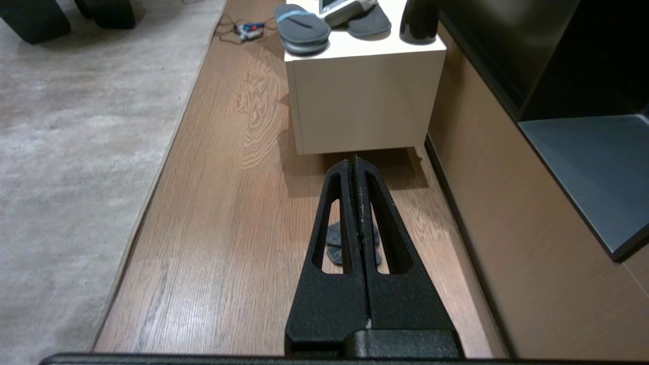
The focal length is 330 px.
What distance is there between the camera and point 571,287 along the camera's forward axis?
1.592ft

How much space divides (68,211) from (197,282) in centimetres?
51.0

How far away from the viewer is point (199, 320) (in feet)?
2.447

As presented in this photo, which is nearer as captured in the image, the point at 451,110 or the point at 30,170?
the point at 451,110

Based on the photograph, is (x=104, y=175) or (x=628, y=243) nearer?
(x=628, y=243)

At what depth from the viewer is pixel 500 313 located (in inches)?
27.55

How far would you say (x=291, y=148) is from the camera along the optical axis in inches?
44.63

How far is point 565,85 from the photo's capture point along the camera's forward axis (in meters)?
0.567

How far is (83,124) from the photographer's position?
125.3cm

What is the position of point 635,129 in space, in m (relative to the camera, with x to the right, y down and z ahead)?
(0.547, -0.089, 0.564)

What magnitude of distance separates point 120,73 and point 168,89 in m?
0.309

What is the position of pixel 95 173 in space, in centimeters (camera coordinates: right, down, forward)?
(-75.8, -2.2, 107.4)

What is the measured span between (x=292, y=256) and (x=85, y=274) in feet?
1.739

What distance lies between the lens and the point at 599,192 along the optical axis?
468mm

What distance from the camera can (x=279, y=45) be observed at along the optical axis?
165.8 centimetres

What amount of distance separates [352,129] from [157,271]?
0.634 metres

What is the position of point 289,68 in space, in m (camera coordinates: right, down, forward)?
(-0.081, -0.260, 0.758)

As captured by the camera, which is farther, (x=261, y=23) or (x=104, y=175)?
(x=261, y=23)

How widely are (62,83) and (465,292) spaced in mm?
1804

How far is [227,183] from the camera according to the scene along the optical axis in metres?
1.031

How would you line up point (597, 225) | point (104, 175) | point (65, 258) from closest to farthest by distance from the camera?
point (597, 225)
point (65, 258)
point (104, 175)

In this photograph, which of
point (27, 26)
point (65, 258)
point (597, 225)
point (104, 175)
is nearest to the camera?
point (597, 225)

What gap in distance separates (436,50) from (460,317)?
2.023 ft
